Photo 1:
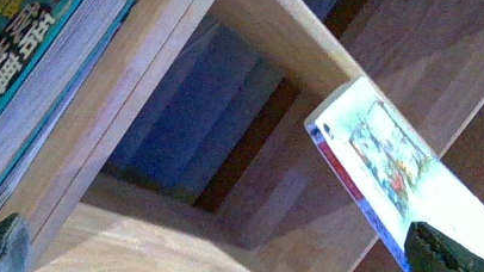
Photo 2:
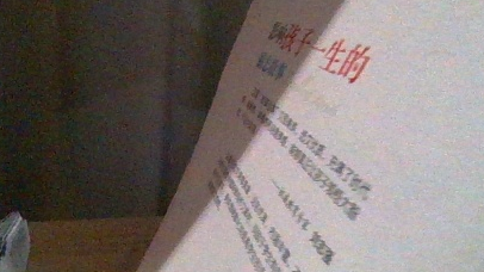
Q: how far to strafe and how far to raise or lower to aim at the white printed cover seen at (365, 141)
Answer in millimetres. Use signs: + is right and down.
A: [25, -27]
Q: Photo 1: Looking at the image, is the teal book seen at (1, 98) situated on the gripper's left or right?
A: left
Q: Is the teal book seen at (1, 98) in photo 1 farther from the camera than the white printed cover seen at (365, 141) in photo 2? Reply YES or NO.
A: YES
